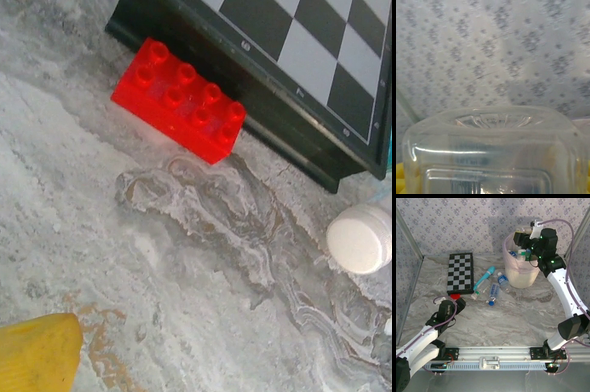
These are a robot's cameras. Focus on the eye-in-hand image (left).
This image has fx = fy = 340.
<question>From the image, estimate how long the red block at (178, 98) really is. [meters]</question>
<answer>0.061</answer>
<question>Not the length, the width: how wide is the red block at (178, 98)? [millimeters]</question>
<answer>36</answer>
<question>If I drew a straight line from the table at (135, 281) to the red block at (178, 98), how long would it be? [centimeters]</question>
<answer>8.9</answer>
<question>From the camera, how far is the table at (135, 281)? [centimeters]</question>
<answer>15.4</answer>
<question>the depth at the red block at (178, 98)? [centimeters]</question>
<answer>16.2</answer>
